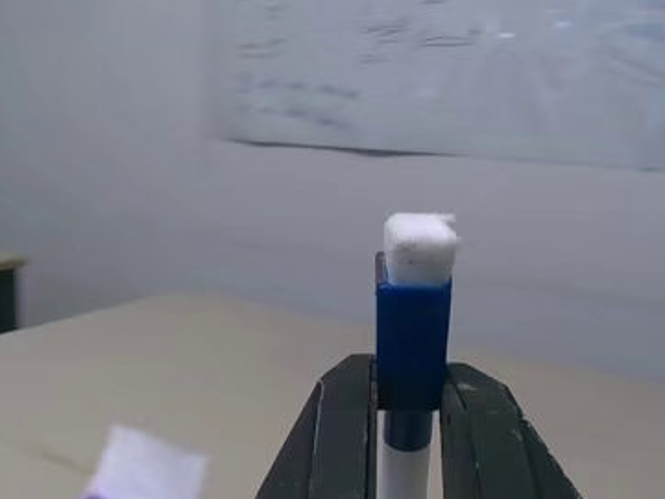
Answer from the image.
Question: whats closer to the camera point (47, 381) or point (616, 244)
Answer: point (47, 381)

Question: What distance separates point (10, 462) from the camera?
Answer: about 0.60 m

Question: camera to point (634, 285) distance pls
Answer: about 1.25 m

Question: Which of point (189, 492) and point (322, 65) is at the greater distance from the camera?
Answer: point (322, 65)

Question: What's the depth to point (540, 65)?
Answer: about 1.28 m

